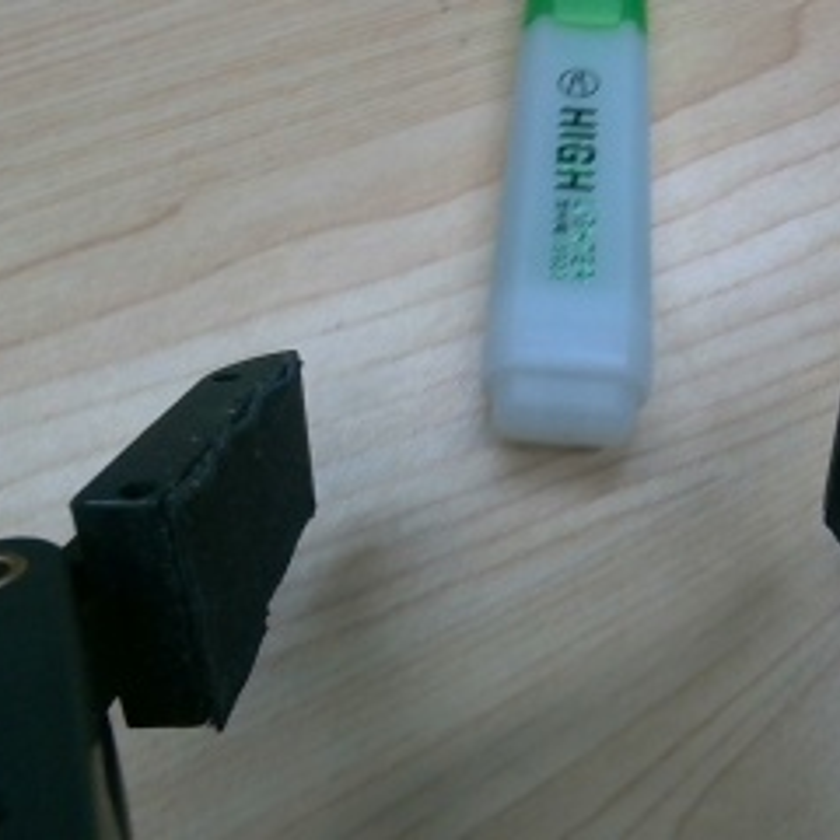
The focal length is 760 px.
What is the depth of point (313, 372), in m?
0.12
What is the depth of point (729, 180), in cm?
14.3
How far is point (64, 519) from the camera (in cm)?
11.4
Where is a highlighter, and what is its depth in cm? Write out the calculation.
Pixel: (568, 288)
Edge pixels: (502, 224), (649, 224)
Size in pixels = 649 - 502 = 147 px
Physical size ≈ 2.4 cm
Depth = focal length * physical size / size in pixels = 760 * 2.4 / 147 = 12.4 cm
